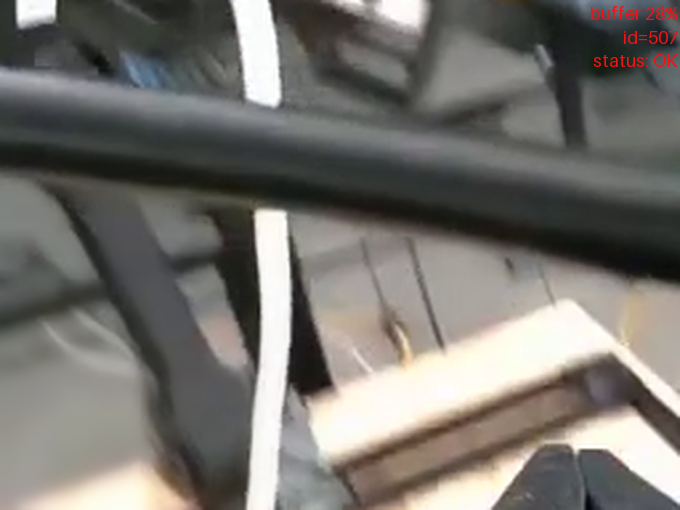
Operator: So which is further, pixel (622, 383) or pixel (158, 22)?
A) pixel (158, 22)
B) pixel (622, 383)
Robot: B
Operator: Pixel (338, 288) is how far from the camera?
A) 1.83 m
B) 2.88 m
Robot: B
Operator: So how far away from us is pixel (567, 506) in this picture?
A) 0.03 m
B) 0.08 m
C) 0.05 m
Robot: B
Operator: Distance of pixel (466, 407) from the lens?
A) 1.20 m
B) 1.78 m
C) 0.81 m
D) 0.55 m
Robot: C
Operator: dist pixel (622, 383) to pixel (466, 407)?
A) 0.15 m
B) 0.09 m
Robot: A
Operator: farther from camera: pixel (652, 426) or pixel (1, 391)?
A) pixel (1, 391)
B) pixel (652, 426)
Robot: A
